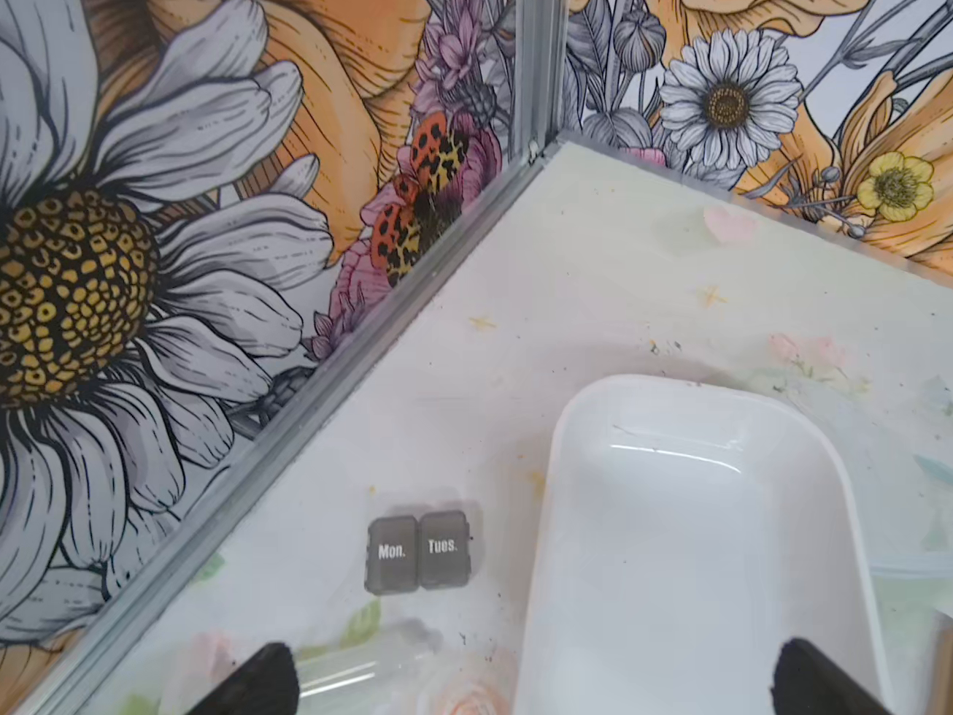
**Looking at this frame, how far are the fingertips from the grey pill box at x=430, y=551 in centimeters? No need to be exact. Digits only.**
20

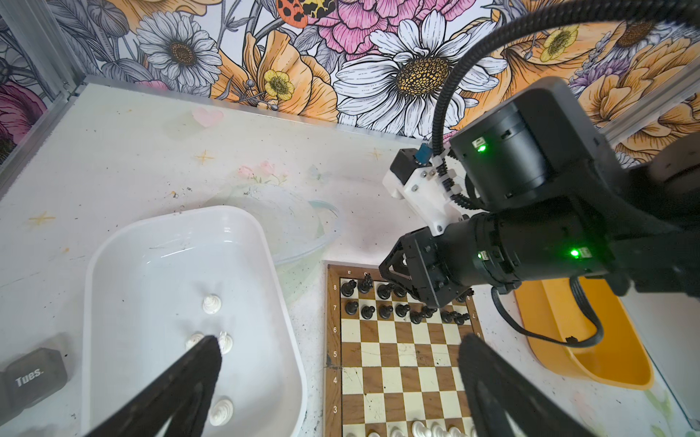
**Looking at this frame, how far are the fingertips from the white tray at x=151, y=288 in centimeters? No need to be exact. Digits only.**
30

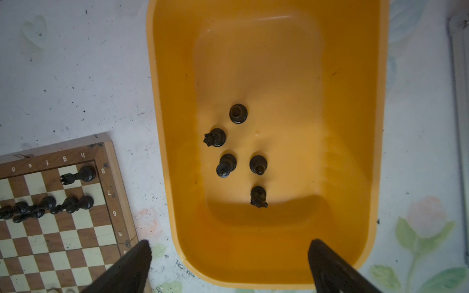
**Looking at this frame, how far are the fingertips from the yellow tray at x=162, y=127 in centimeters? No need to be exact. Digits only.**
9

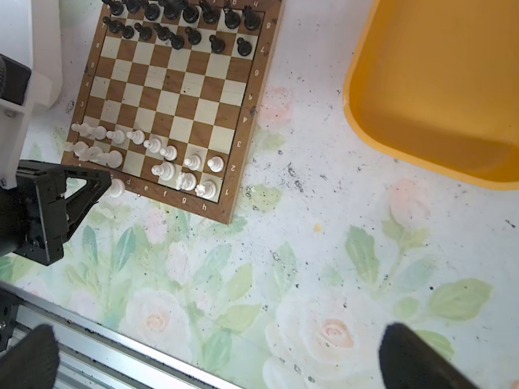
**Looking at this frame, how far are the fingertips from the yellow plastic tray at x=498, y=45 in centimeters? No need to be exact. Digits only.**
36

